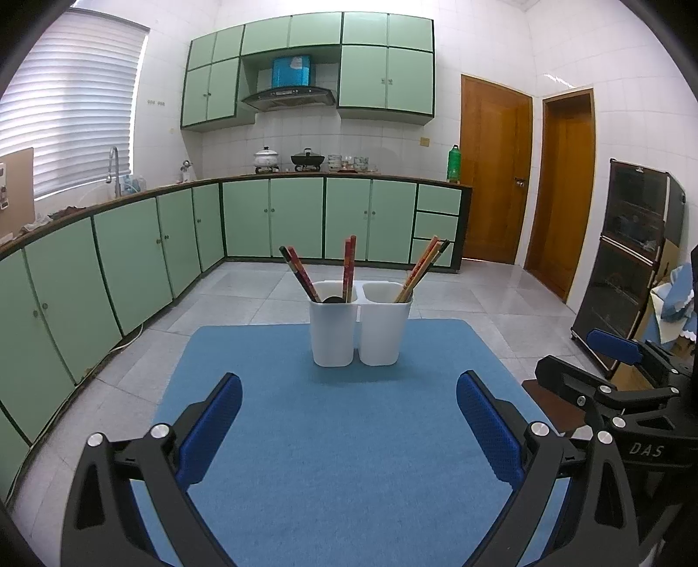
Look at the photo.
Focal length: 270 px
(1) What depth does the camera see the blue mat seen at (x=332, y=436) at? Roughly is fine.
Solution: ~0.3 m.
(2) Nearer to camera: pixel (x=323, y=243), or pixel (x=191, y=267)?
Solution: Pixel (x=191, y=267).
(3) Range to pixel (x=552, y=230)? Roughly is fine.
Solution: ~2.2 m.
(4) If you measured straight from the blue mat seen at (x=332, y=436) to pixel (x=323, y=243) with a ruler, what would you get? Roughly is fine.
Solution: ~2.0 m.
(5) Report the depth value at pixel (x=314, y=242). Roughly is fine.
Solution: ~2.2 m.
